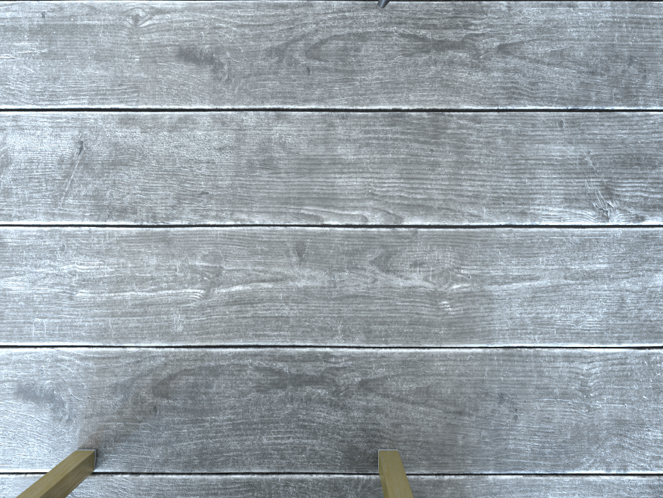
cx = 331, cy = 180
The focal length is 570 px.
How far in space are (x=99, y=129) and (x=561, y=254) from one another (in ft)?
2.32

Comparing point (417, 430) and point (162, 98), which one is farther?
point (162, 98)

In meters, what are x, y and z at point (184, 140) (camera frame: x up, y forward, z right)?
(0.06, 0.85, -0.22)

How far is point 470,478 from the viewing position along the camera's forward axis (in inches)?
31.3

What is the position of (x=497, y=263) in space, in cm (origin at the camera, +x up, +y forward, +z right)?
(-12, 83, 24)

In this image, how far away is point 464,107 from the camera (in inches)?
33.8

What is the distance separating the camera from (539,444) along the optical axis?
0.80 meters

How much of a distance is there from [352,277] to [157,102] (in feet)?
1.28

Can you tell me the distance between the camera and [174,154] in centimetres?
85

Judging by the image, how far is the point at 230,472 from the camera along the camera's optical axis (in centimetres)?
80

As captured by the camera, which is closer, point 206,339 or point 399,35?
point 206,339

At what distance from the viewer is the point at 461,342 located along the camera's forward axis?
82 centimetres

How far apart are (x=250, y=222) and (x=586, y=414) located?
1.80ft

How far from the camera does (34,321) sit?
82cm

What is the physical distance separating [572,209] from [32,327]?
2.63ft

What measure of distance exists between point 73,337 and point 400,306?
47cm

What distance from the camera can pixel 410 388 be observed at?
2.66 ft

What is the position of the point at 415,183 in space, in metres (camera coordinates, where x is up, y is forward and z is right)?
(0.00, 0.84, 0.13)

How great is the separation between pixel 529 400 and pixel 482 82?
1.53ft

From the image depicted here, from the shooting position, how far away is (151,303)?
2.70 ft

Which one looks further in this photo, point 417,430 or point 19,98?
point 19,98
